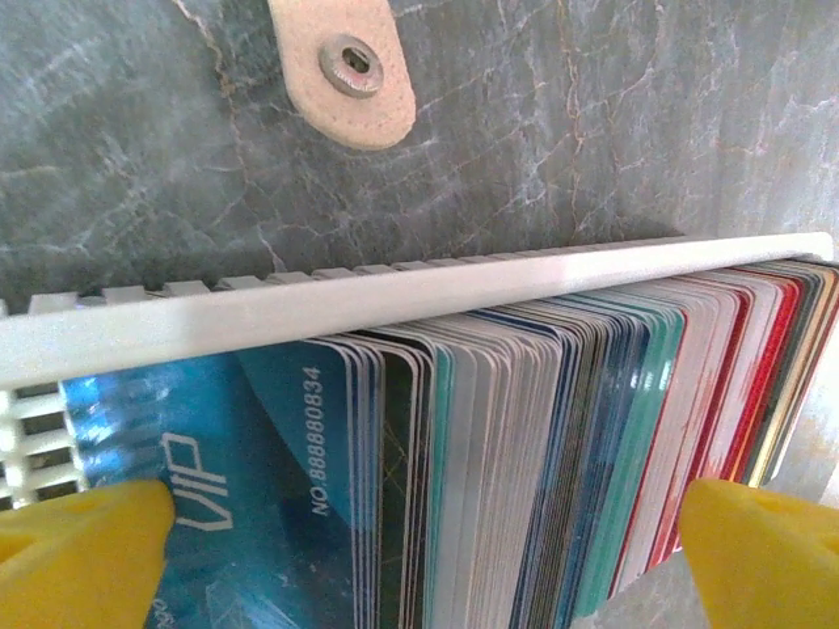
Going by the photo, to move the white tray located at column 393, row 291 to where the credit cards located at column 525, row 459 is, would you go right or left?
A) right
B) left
A
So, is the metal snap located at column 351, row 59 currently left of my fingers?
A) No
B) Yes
B
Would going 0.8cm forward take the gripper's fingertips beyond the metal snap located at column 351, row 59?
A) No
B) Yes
A
